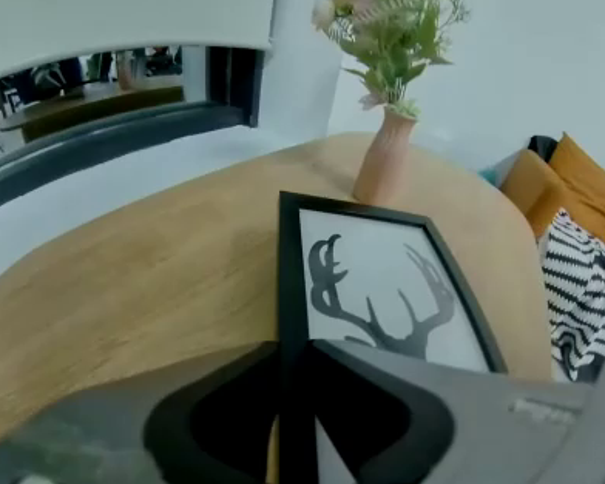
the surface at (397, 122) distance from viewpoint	0.24 meters
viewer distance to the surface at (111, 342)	0.14 meters
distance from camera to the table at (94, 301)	0.15 meters
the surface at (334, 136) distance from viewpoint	0.52 meters
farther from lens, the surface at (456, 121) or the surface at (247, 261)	The surface at (456, 121)
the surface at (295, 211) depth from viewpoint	0.17 meters
